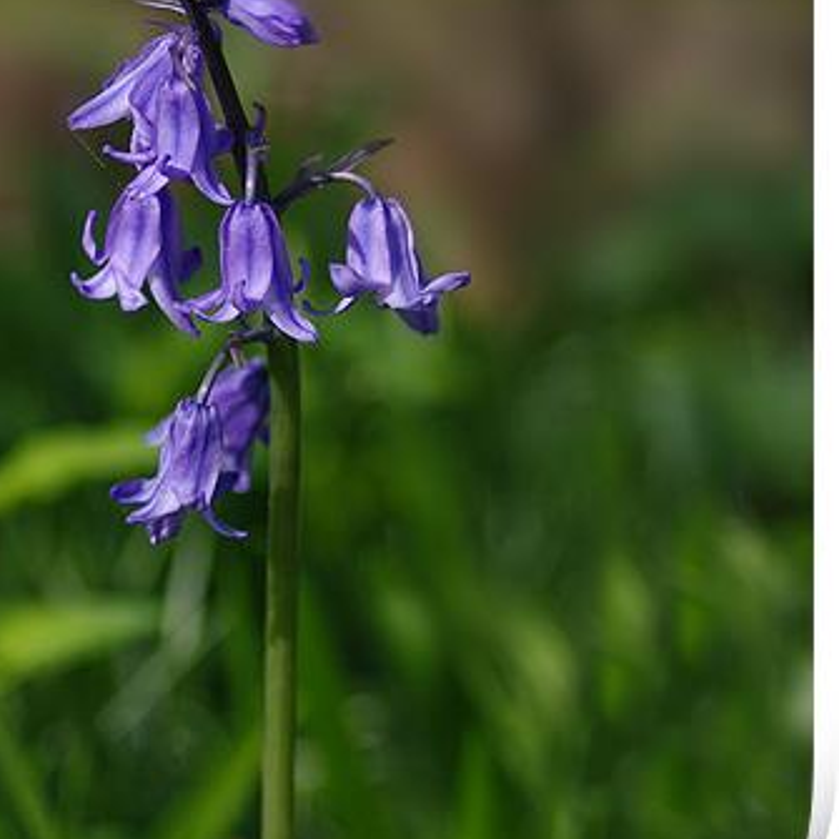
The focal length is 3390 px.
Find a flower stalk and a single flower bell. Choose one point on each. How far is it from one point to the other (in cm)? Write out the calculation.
Flower stalk: at (239, 296), depth ~ 42.9 cm
Single flower bell: at (256, 266), depth ~ 43.0 cm
Gap across the image ~ 0.4 cm
Depth gap = 43.0 - 42.9 = 0.1 cm
Straight-line distance = sqrt(gap across the image**2 + depth gap**2) = sqrt(0.4**2 + 0.1**2) = 0.4 cm
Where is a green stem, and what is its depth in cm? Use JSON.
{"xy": [271, 649], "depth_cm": 44.9}
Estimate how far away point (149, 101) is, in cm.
43.6
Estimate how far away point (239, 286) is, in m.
0.429
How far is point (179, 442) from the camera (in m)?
0.447
